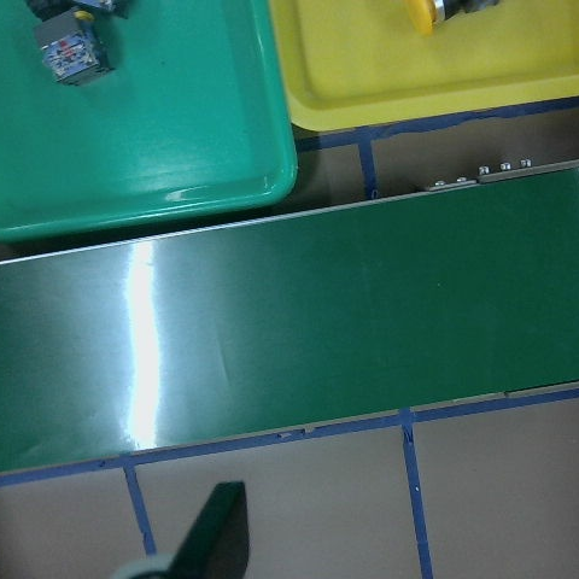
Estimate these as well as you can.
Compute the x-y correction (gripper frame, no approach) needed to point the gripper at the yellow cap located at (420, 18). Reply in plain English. The gripper should go 2.1 cm right and 22.0 cm up.
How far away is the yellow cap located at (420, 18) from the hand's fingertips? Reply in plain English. 33.9 cm.
